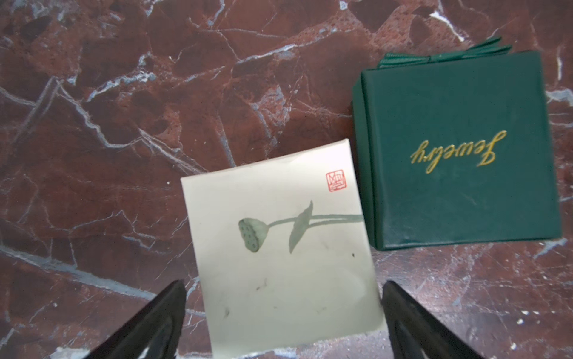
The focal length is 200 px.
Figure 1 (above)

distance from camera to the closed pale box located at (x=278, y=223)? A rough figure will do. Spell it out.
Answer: Ten centimetres
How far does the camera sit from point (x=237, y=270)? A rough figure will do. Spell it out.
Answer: Ten centimetres
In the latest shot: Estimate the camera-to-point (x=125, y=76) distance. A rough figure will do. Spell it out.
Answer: Fifteen centimetres
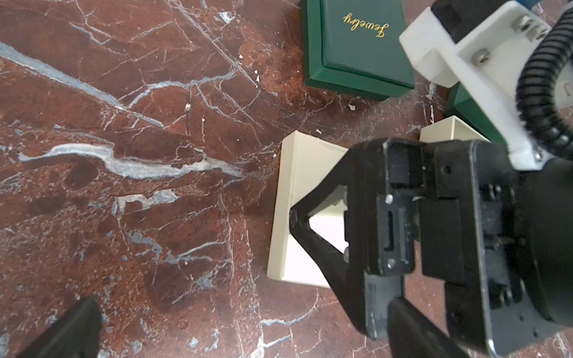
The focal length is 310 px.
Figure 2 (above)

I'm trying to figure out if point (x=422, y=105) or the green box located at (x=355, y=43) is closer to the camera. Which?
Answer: The green box located at (x=355, y=43)
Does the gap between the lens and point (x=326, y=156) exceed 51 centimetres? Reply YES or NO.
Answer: NO
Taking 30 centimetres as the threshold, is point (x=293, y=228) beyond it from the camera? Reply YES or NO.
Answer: NO
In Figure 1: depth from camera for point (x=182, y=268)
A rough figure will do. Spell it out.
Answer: Fourteen centimetres
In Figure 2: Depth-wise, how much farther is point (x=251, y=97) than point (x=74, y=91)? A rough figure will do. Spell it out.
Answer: Six centimetres
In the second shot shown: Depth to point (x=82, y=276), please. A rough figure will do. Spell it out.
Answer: Fifteen centimetres
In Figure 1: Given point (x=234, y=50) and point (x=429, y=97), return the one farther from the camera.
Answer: Point (x=234, y=50)
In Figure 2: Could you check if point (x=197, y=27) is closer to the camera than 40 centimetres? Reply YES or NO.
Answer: YES
